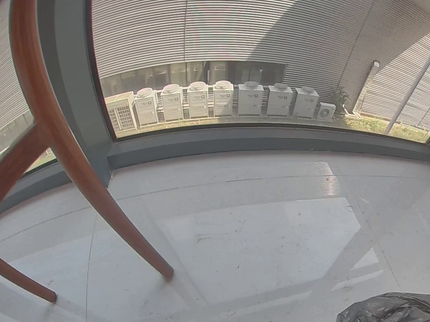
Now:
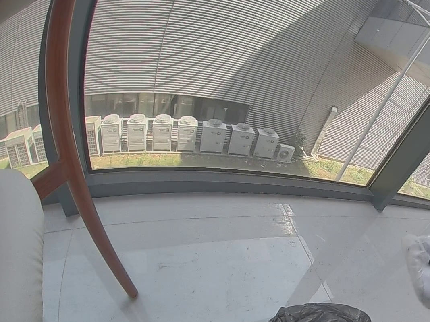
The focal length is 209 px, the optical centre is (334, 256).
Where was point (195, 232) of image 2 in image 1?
[237, 196]
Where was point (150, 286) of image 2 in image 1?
[188, 262]
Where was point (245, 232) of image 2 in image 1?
[295, 195]
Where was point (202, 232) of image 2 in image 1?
[246, 196]
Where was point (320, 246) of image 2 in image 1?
[380, 211]
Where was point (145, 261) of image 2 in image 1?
[181, 233]
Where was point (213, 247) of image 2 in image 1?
[259, 214]
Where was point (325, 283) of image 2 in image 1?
[388, 256]
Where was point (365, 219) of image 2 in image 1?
[427, 181]
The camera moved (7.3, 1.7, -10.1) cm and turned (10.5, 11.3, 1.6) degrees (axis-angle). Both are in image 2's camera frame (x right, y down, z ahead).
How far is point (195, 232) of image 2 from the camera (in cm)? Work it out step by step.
In image 1: (237, 196)
Lens distortion: too large to triangulate
Depth by eye ≈ 60.3 cm
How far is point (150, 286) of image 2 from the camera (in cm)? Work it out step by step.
In image 1: (188, 262)
Lens distortion: too large to triangulate
Depth by eye ≈ 44.1 cm
